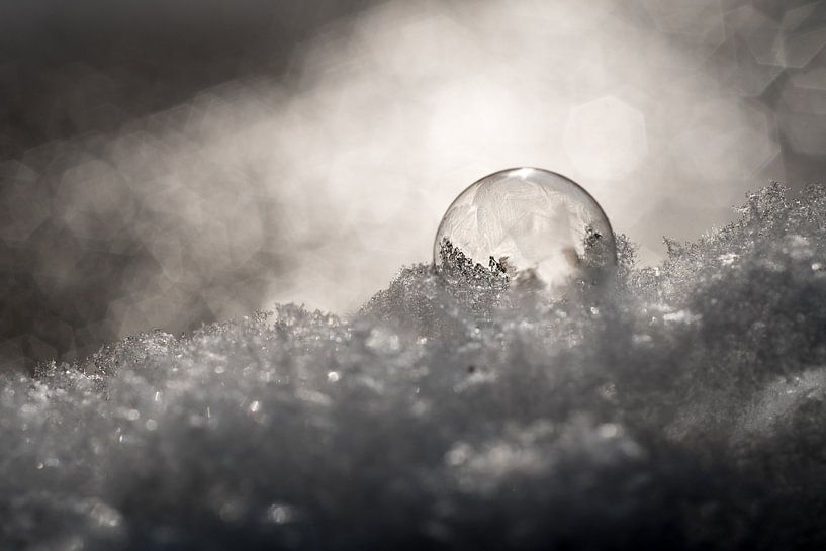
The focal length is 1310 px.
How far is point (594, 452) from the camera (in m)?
0.168
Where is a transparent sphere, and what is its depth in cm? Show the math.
Position in the image: (528, 231)
Opposite edges: (443, 220), (613, 241)
Size in pixels = √((613 - 443)² + (241 - 220)²) = 171 px
Actual size ≈ 3.3 cm
Distance = focal length × actual size / size in pixels = 1310 × 3.3 / 171 = 25.3 cm
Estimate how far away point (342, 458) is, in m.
0.172
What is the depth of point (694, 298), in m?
0.195
